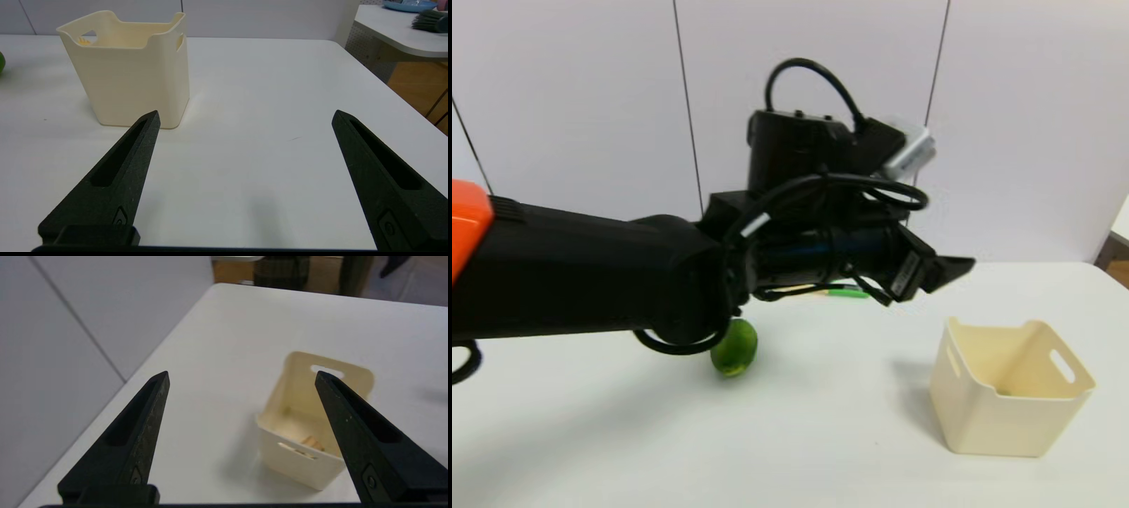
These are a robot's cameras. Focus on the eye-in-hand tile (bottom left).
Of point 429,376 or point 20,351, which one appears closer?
point 20,351

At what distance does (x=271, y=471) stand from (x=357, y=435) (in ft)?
0.85

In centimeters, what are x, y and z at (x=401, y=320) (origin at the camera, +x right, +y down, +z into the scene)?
(36.9, -13.0, 46.2)

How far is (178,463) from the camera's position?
348mm

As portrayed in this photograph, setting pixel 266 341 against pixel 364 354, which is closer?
pixel 364 354

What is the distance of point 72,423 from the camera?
38.0 cm

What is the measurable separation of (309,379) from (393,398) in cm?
16.6

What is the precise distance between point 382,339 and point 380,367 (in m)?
0.08

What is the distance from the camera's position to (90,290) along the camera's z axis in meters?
0.35

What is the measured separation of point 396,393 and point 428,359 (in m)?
0.10

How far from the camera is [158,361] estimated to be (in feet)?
1.63

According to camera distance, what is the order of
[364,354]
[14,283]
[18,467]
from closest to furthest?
[14,283] < [18,467] < [364,354]

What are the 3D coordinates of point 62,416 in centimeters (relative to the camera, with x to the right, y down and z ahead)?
(-26.0, 5.3, 36.1)

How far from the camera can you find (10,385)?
288 mm

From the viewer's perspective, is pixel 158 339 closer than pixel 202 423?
No

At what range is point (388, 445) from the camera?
0.07 meters

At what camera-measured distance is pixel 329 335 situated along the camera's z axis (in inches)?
18.41

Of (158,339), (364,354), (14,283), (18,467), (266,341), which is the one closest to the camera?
(14,283)

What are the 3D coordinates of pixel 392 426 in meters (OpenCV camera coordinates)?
(0.063, 0.016, 0.083)

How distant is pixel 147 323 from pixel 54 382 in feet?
0.69

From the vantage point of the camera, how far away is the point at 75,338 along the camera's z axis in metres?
0.35

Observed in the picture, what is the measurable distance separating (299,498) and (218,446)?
135 mm

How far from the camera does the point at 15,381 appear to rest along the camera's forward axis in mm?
291
